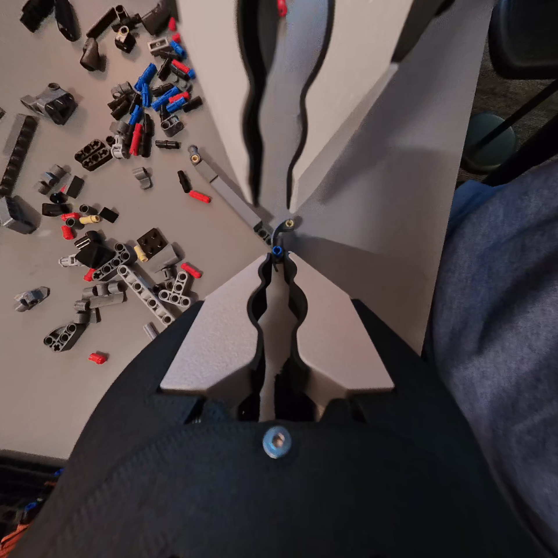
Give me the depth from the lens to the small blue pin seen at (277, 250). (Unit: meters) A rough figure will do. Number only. 0.14
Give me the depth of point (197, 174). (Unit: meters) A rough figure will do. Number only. 0.18
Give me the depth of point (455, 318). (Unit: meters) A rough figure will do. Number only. 0.18
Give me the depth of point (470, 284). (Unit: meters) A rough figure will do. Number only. 0.19
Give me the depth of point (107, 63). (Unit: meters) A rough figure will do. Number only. 0.19
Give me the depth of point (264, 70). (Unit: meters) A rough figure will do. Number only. 0.09
